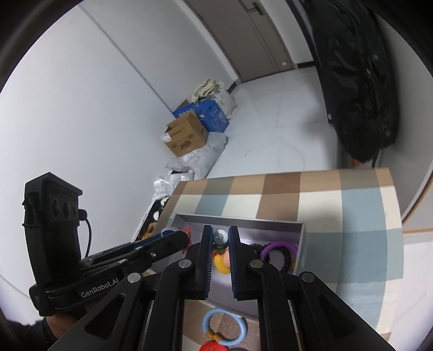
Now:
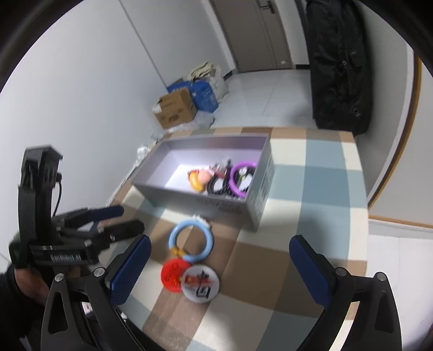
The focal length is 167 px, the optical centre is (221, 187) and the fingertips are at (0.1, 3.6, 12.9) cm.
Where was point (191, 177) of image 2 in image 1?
[215, 260]
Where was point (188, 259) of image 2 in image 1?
[224, 343]
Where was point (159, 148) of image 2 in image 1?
[173, 222]
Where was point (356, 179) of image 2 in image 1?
[395, 241]
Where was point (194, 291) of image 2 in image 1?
out of view
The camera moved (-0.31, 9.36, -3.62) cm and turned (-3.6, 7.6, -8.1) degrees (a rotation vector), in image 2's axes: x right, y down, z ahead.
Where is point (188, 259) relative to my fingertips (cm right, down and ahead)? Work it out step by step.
In image 1: (224, 343)
Lens distortion: too large to triangulate
Estimated depth: about 17.8 cm
Right of the camera: about -3.8 cm
Down from the camera: about 8.3 cm
From the fingertips = (right, down, depth) - fingertips = (-3.8, 8.3, 17.8) - (0.1, 3.6, 12.9) = (-3.9, 4.7, 4.9) cm
Would closing now pinch that exact spot? no
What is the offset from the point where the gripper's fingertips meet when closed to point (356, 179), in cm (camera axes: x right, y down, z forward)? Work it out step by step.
In image 1: (395, 241)
Lens distortion: too large to triangulate
Estimated depth: about 17.0 cm
Right of the camera: about 18.0 cm
Down from the camera: about -1.0 cm
From the fingertips = (right, down, depth) - fingertips = (18.0, -1.0, 17.0) - (0.1, 3.6, 12.9) = (17.9, -4.6, 4.1) cm
Would closing now pinch that exact spot? no
